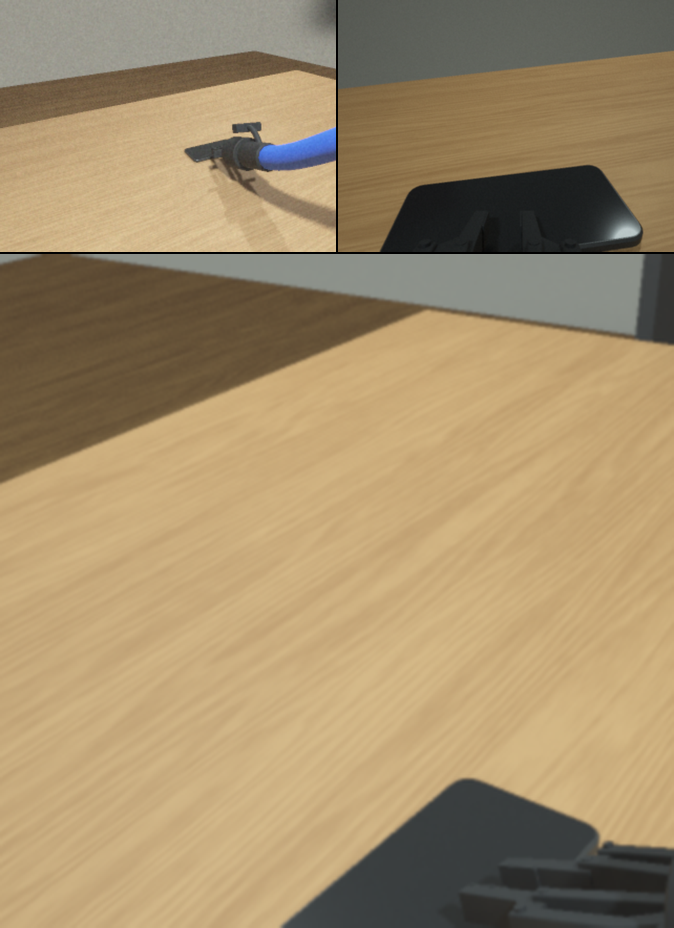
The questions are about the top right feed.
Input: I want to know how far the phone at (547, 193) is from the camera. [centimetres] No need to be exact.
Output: Looks like 17 centimetres.
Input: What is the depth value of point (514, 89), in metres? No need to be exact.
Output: Looks like 0.46 metres.
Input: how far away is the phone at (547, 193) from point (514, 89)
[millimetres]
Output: Estimated: 316 millimetres.
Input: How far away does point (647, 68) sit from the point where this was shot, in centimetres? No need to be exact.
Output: Looks like 52 centimetres.
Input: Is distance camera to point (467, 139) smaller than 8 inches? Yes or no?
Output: No.
